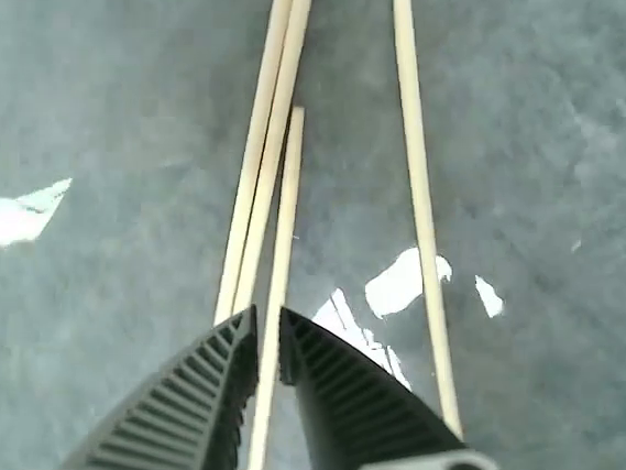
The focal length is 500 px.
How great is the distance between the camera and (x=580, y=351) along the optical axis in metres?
0.182

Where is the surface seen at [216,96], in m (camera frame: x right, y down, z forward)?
(-0.026, -0.037, 0.133)

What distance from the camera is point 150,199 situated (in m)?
0.144

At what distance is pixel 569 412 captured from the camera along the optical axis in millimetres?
195

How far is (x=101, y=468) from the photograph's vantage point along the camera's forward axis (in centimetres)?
7.7

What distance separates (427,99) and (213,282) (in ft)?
0.275

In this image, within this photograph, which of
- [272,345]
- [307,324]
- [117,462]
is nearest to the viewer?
[117,462]

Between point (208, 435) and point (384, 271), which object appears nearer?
point (208, 435)

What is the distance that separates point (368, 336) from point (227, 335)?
6.8 centimetres

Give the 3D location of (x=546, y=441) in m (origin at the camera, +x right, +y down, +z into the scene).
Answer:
(0.092, 0.081, 0.202)

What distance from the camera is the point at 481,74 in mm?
136

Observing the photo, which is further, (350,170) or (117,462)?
(350,170)

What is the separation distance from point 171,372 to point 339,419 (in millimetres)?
35

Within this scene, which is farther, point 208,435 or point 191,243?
point 191,243

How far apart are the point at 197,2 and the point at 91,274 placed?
86 mm

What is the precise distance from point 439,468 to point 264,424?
0.411ft

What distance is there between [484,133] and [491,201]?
0.85 inches

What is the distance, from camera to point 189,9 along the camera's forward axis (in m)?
0.123

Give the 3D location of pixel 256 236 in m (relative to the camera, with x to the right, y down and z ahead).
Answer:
(-0.017, 0.000, 0.152)

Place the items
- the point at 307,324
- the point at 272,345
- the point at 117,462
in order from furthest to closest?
the point at 272,345
the point at 307,324
the point at 117,462

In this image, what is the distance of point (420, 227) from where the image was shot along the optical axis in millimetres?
155

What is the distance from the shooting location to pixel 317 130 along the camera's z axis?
139mm

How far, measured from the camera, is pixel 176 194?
0.144m
